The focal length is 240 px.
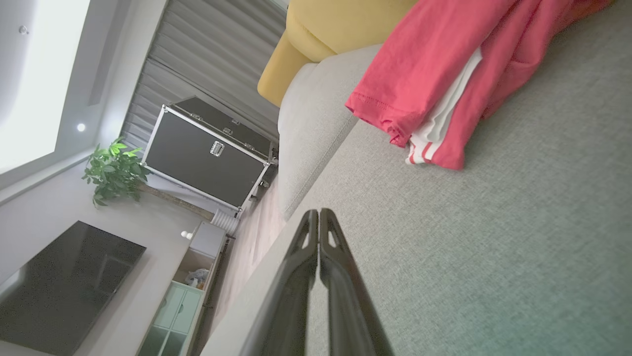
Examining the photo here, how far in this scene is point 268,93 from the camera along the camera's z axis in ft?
8.529

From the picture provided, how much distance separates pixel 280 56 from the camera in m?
2.410

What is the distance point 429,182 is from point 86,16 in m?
3.575

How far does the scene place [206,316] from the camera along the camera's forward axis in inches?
97.28

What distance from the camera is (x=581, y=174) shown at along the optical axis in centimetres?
11.3

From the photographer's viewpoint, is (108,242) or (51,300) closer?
(51,300)

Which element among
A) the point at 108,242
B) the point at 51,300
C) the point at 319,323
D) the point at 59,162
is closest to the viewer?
the point at 319,323

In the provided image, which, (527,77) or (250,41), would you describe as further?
(250,41)

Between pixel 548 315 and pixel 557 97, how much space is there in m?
0.122

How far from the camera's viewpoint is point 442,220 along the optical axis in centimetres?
16.6

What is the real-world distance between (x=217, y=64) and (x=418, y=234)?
3707mm

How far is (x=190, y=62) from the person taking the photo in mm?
3097

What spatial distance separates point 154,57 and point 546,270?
406.8cm

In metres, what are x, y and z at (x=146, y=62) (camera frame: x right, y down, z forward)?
(-2.177, -1.738, 3.041)

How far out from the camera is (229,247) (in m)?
3.189

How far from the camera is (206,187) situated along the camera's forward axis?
2722 mm

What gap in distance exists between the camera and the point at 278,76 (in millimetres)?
2516

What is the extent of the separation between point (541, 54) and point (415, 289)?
0.535 feet

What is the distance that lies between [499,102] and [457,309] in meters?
0.139

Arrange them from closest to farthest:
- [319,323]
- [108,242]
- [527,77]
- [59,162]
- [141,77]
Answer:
1. [527,77]
2. [319,323]
3. [108,242]
4. [59,162]
5. [141,77]

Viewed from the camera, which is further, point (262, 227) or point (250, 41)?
point (250, 41)

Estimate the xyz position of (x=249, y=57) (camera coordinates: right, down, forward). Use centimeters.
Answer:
(-87.1, -181.8, 313.5)

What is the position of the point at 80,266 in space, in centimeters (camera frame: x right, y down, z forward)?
(-209.1, 60.7, 206.9)
